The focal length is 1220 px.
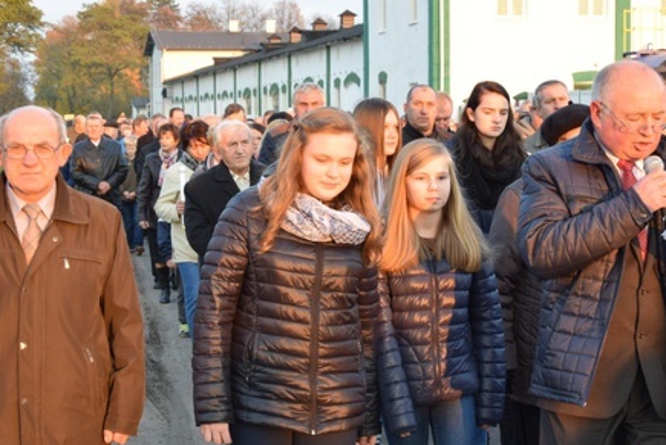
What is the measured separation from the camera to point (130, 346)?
4487 mm

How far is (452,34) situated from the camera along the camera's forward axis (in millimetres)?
33536

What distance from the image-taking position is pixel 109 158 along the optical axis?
59.5ft

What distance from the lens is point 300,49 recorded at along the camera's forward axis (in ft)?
154

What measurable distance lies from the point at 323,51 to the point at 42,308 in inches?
1625

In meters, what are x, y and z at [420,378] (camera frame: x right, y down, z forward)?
(0.34, 0.61, 4.74)

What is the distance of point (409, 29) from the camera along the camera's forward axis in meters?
35.5

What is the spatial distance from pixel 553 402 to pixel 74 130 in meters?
19.9

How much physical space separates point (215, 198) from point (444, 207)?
10.8 feet

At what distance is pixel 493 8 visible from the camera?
33.9m

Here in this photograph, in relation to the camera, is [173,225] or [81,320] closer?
[81,320]

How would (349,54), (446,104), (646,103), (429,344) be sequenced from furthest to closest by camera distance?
(349,54) > (446,104) > (429,344) > (646,103)

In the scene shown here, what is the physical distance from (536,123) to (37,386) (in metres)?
5.68

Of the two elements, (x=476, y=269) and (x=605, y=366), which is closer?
(x=605, y=366)

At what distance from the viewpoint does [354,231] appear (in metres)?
4.39

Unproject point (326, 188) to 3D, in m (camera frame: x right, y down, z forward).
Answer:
(-0.02, -0.12, 4.43)

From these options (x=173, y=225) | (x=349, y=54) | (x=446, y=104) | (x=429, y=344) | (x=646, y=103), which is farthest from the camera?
(x=349, y=54)

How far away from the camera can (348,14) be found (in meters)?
53.3

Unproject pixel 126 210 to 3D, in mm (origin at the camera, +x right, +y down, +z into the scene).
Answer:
(-3245, -193, 19335)

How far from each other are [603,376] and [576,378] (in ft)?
0.41

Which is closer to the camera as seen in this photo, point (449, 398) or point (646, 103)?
point (646, 103)

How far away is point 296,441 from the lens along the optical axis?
14.4 ft

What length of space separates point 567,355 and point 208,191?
14.2 feet
